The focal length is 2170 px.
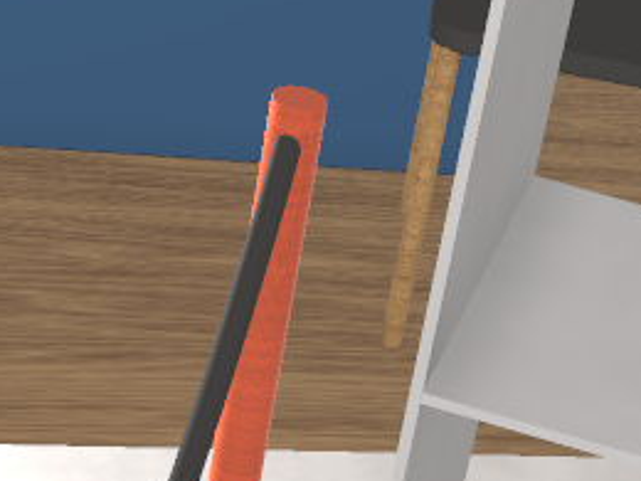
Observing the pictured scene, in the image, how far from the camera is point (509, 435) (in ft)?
8.95

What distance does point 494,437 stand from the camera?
2.72 meters

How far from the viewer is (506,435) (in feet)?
8.94

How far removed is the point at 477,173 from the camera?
92.3cm

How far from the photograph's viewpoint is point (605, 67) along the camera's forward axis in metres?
2.65

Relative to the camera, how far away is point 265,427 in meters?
0.91

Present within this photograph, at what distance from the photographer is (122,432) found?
8.559 ft
